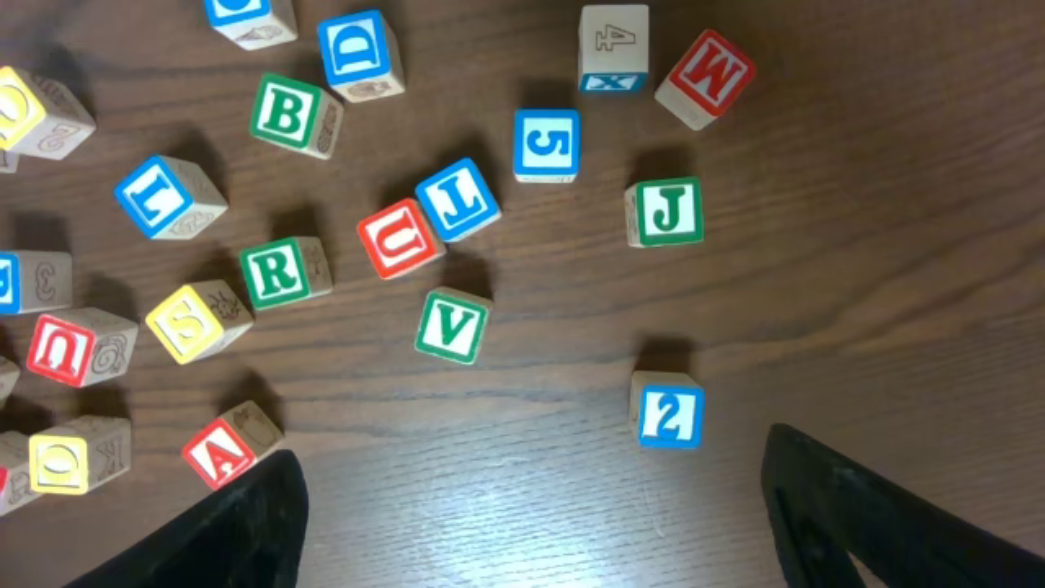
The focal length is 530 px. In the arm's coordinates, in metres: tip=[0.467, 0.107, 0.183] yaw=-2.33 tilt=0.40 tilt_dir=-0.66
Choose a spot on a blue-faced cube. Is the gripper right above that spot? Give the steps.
Blue-faced cube: pixel (168, 196)
Spot straight below the gripper: (532, 346)
Error right in the image ≈ -0.175 m
Error up in the image ≈ 0.074 m
Image right, in the arm's axes = (cos(yaw), sin(yaw)) = (cos(-2.33), sin(-2.33)) = (-0.688, -0.725)
Image up, in the arm's axes = (-sin(yaw), cos(yaw)) = (0.725, -0.688)
Move = error right · image right + error up · image up = -0.175 · (-0.688, -0.725) + 0.074 · (0.725, -0.688) = (0.174, 0.076) m
Goal = tip + move = (0.467, 0.107) + (0.174, 0.076) = (0.641, 0.183) m
Distance to move = √(0.174² + 0.076²) = 0.190 m
Lined up (within 0.02 m)? 0.190 ≥ 0.02, so no
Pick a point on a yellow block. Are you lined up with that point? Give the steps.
Yellow block: pixel (183, 324)
Spot straight below the gripper: (532, 346)
Error right in the image ≈ -0.170 m
Error up in the image ≈ 0.012 m
Image right, in the arm's axes = (cos(yaw), sin(yaw)) = (cos(-2.33), sin(-2.33)) = (-0.688, -0.725)
Image up, in the arm's axes = (-sin(yaw), cos(yaw)) = (0.725, -0.688)
Move = error right · image right + error up · image up = -0.170 · (-0.688, -0.725) + 0.012 · (0.725, -0.688) = (0.126, 0.115) m
Goal = tip + move = (0.467, 0.107) + (0.126, 0.115) = (0.593, 0.222) m
Distance to move = √(0.126² + 0.115²) = 0.171 m
Lined up (within 0.02 m)? 0.171 ≥ 0.02, so no
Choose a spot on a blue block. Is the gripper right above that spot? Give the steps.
Blue block: pixel (454, 196)
Spot straight below the gripper: (532, 346)
Error right in the image ≈ -0.036 m
Error up in the image ≈ 0.074 m
Image right, in the arm's axes = (cos(yaw), sin(yaw)) = (cos(-2.33), sin(-2.33)) = (-0.688, -0.725)
Image up, in the arm's axes = (-sin(yaw), cos(yaw)) = (0.725, -0.688)
Move = error right · image right + error up · image up = -0.036 · (-0.688, -0.725) + 0.074 · (0.725, -0.688) = (0.078, -0.025) m
Goal = tip + move = (0.467, 0.107) + (0.078, -0.025) = (0.545, 0.082) m
Distance to move = √(0.078² + (-0.025)²) = 0.082 m
Lined up (within 0.02 m)? 0.082 ≥ 0.02, so no
